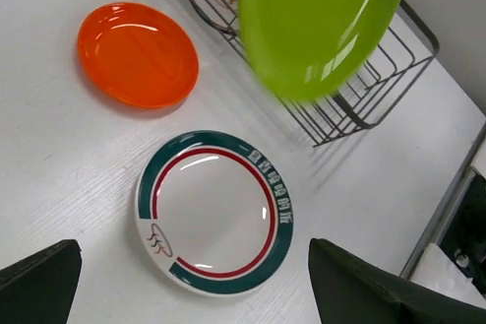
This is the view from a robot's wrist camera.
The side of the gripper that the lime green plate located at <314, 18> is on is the right.
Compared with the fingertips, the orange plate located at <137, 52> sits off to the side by 8 centimetres left.
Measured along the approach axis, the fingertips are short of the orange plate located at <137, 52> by 37 centimetres.
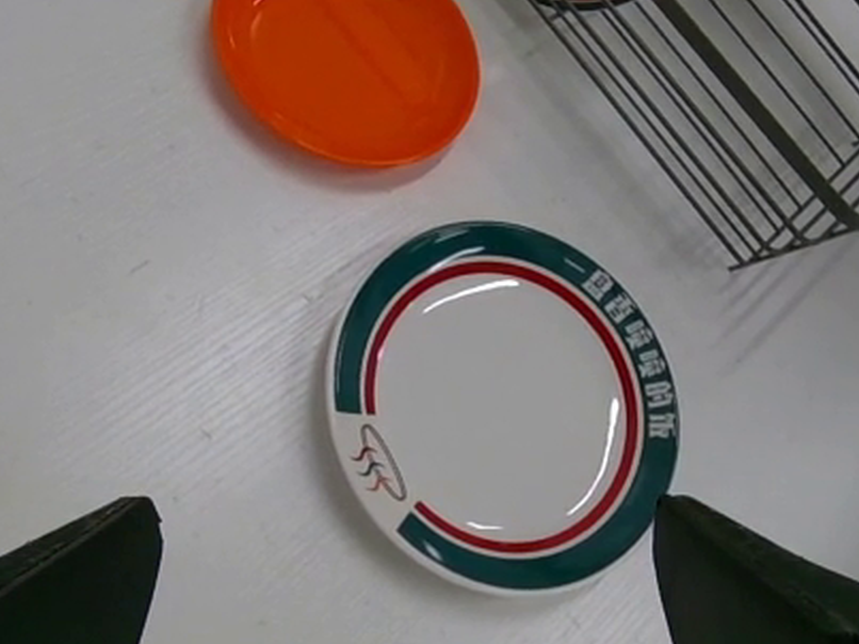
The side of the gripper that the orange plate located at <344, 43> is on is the left.
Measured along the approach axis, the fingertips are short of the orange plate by 38 centimetres.
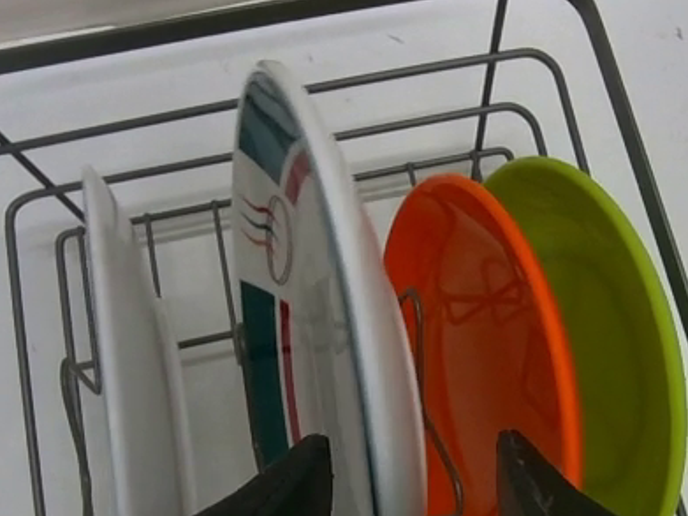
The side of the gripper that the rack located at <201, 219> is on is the left.
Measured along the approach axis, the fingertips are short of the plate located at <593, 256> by 8 centimetres.
